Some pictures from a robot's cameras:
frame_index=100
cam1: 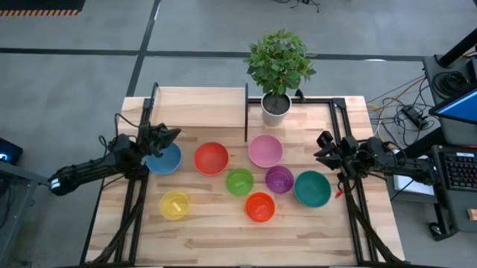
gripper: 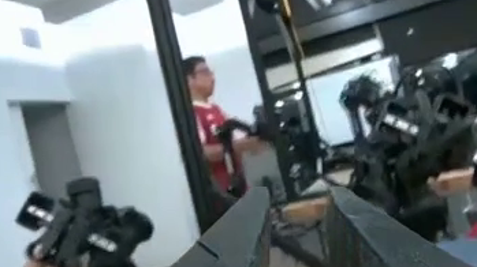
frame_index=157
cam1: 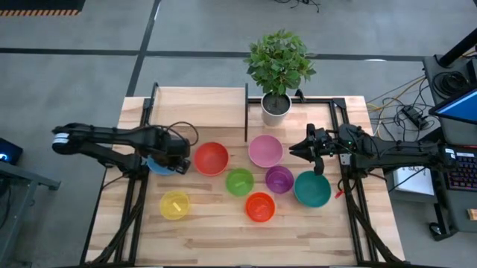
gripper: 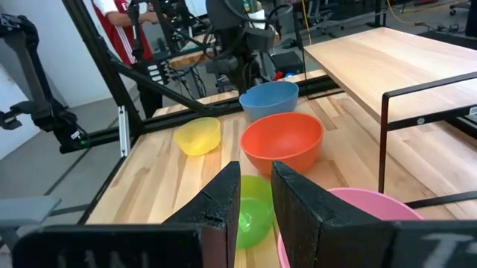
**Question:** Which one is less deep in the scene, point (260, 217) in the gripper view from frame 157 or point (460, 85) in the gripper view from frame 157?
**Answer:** Of point (260, 217) in the gripper view from frame 157 and point (460, 85) in the gripper view from frame 157, the shallower in depth is point (460, 85) in the gripper view from frame 157.

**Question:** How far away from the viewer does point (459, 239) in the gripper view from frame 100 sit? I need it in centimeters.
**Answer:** In camera coordinates, point (459, 239) in the gripper view from frame 100 has a depth of 68 centimetres.

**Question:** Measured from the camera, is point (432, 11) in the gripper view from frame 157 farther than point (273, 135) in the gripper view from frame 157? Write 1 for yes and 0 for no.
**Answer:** 1

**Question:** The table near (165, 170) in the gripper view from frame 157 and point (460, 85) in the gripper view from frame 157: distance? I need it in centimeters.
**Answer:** Measured point to point, the table near (165, 170) in the gripper view from frame 157 and point (460, 85) in the gripper view from frame 157 are 53 centimetres apart.

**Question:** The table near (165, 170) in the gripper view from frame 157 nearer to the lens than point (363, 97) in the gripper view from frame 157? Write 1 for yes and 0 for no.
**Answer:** 0

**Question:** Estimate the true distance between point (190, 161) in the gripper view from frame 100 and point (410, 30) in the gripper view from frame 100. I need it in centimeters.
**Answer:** Going straight from point (190, 161) in the gripper view from frame 100 to point (410, 30) in the gripper view from frame 100 covers 334 centimetres.

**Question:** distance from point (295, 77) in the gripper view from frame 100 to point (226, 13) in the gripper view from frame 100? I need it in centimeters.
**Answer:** As the crow flies, point (295, 77) in the gripper view from frame 100 to point (226, 13) in the gripper view from frame 100 is 82 centimetres.

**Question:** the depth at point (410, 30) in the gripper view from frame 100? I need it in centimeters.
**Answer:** By my estimate, point (410, 30) in the gripper view from frame 100 is 365 centimetres from the camera.

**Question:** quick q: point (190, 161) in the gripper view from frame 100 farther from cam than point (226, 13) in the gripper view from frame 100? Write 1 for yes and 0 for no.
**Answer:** 0

